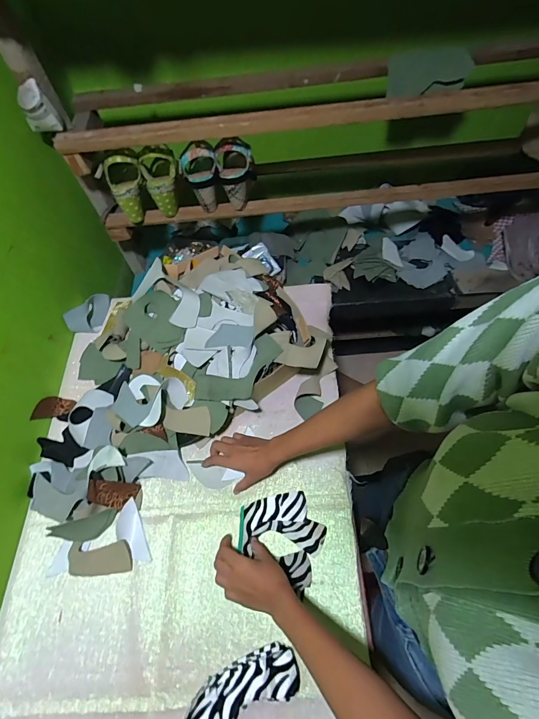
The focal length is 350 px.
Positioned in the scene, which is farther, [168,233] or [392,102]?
[168,233]

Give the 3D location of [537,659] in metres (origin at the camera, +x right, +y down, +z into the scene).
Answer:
(0.144, 0.161, 0.187)

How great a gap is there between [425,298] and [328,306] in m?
0.347

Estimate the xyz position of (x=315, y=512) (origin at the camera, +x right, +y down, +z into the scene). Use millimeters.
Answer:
(83, 276, 627)

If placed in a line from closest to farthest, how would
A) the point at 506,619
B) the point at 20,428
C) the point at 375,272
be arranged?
the point at 506,619, the point at 20,428, the point at 375,272

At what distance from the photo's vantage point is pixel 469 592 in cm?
23.5

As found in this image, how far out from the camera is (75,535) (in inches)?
24.39

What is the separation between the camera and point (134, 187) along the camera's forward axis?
0.783 meters

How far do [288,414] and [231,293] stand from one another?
27.8 cm

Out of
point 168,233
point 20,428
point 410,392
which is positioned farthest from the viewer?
point 168,233

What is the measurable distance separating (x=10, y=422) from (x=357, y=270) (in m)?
0.919

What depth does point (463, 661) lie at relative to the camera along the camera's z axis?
0.720 ft

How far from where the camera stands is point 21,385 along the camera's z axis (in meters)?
0.667

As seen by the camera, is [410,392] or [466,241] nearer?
[410,392]

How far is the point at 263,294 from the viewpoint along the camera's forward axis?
29.52 inches

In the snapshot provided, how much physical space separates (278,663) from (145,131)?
0.966m

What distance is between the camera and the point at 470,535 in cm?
25.1

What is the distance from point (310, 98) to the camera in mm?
864

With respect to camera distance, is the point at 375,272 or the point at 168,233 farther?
the point at 168,233

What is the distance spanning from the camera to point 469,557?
0.245 m

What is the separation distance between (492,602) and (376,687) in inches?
8.86

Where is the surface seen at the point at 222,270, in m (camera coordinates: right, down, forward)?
(-0.103, -0.195, 0.765)

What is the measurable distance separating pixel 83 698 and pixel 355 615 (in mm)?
433
